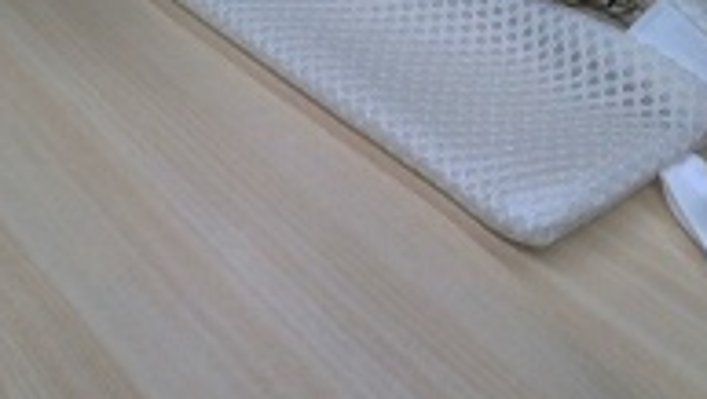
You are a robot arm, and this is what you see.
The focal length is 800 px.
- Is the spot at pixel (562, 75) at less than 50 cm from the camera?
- Yes.
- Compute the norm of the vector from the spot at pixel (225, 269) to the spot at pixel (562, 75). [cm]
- 10.0 cm.
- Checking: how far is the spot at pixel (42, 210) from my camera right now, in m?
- 0.177 m.
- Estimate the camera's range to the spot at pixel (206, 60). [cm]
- 21.5 cm.
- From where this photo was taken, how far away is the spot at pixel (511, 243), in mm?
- 177 mm.
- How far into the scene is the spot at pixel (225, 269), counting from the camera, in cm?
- 16.8 cm.
